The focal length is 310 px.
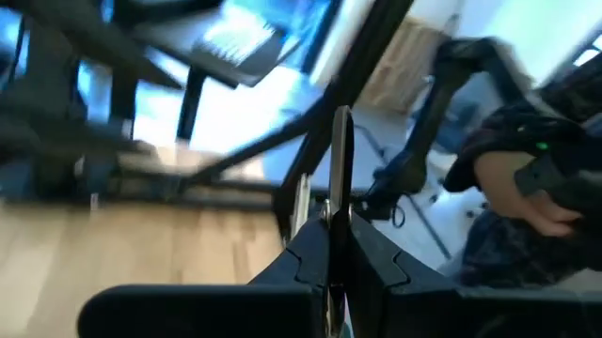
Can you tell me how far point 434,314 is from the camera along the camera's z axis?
0.041m

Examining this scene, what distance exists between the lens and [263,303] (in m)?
0.035

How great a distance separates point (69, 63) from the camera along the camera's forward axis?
355mm

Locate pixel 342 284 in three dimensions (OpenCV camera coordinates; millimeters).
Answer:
(12, 34, 91)

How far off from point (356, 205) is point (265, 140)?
0.317m

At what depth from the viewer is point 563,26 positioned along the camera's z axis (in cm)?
230.3

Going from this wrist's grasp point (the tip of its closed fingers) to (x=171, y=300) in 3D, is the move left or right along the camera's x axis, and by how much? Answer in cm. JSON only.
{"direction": "left", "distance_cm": 2.5}

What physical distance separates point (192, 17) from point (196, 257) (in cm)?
86.0

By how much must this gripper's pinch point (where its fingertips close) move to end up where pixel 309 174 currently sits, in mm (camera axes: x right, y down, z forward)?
(1, -15, 428)

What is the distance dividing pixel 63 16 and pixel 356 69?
349 millimetres

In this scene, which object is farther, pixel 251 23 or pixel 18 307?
pixel 251 23

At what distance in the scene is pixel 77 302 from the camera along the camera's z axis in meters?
0.366

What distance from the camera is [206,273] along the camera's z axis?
1.508ft

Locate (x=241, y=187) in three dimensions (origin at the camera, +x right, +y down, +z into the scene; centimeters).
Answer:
(-12.2, 3.0, 59.7)

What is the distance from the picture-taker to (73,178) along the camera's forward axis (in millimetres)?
443

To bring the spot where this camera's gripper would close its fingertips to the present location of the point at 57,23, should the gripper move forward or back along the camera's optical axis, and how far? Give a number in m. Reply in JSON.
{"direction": "forward", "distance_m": 0.026}

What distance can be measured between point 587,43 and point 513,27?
1.677 ft

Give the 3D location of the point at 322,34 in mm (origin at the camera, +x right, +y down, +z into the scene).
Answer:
(191, -1438, 3167)

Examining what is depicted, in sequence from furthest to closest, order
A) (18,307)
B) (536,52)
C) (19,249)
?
1. (536,52)
2. (19,249)
3. (18,307)

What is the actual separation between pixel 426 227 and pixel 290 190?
203.3 centimetres

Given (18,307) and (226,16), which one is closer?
(18,307)

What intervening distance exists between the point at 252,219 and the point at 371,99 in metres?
3.172

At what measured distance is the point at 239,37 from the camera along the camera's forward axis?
101.5 centimetres

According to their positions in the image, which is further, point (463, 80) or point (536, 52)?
point (536, 52)

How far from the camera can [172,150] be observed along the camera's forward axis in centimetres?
61.2

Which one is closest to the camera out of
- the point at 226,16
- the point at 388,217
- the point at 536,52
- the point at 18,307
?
the point at 18,307

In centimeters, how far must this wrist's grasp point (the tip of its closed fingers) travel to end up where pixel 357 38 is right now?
35.9
